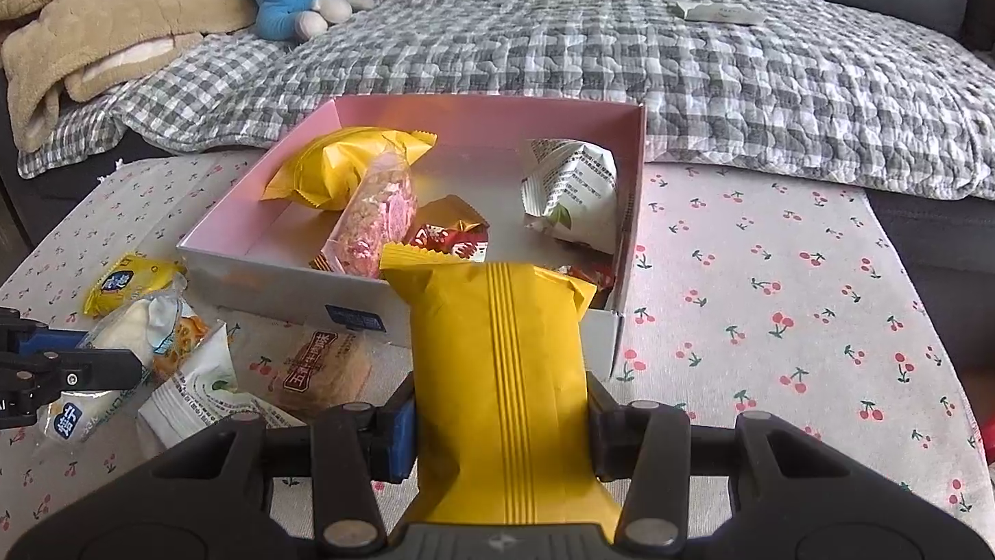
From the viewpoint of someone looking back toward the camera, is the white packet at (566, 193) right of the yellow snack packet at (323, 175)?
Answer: No.
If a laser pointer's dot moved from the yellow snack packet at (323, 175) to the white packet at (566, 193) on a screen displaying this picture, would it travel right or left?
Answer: Right.
